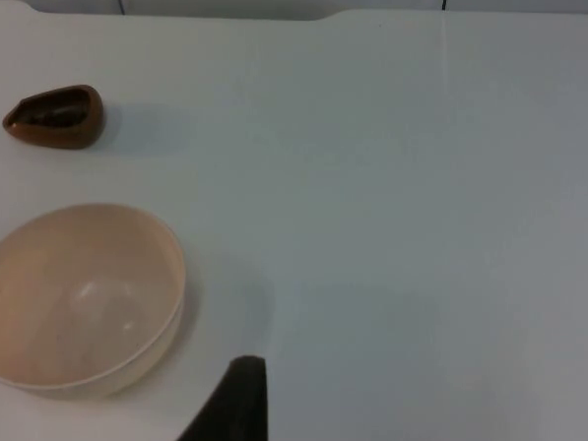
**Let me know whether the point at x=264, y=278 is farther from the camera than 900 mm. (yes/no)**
No.

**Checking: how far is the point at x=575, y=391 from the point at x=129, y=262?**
330 mm.

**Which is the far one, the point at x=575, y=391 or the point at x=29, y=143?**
The point at x=29, y=143.

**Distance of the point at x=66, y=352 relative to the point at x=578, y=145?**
476 mm.

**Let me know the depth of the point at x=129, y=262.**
461 mm.

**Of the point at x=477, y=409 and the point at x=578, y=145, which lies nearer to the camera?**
The point at x=477, y=409.

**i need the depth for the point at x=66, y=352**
433 mm.

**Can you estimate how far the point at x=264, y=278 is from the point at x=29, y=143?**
288 mm.

